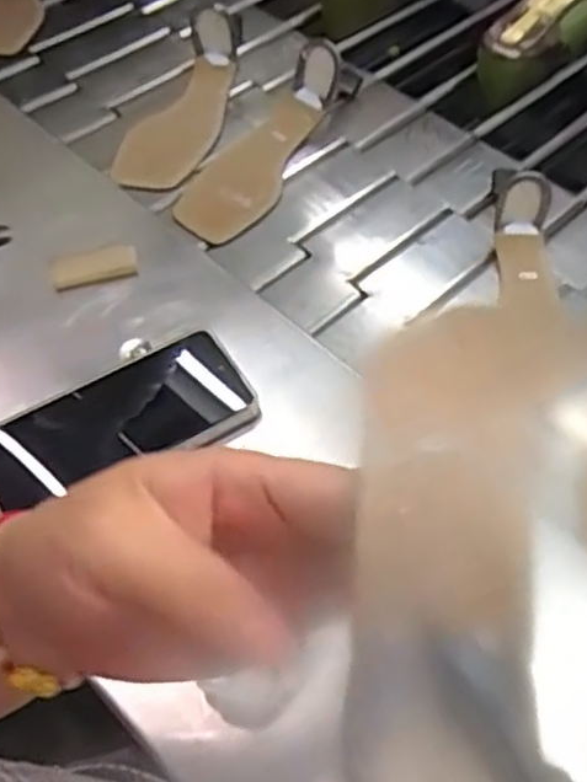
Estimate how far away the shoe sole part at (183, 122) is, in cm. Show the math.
Edge pixels: (240, 18), (138, 190)
Physical size ≈ 19.3 cm
Apparent size = √((240 - 138)² + (190 - 18)²) = 200 px
Focal length ≈ 780 px
Depth = focal length × physical size / apparent size = 780 × 19.3 / 200 = 75.3 cm
